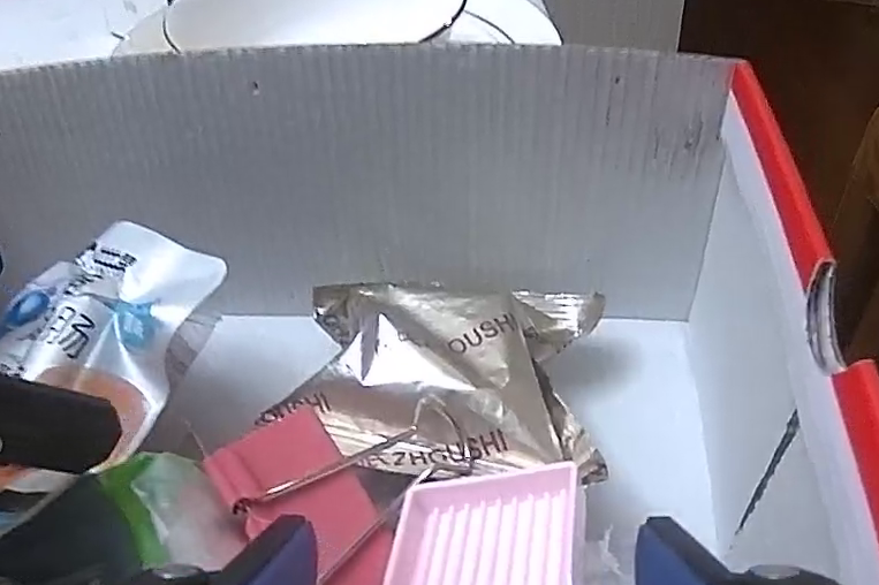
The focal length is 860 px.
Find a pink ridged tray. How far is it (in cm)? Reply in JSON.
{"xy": [487, 556], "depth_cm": 18.7}
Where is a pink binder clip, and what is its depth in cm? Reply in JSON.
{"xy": [292, 481], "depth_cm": 19.0}
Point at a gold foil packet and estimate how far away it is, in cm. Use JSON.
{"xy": [464, 366], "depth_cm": 23.5}
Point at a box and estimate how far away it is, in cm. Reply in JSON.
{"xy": [787, 194], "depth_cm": 19.2}
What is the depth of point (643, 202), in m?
0.27
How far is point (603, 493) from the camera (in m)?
0.26
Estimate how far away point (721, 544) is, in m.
0.24
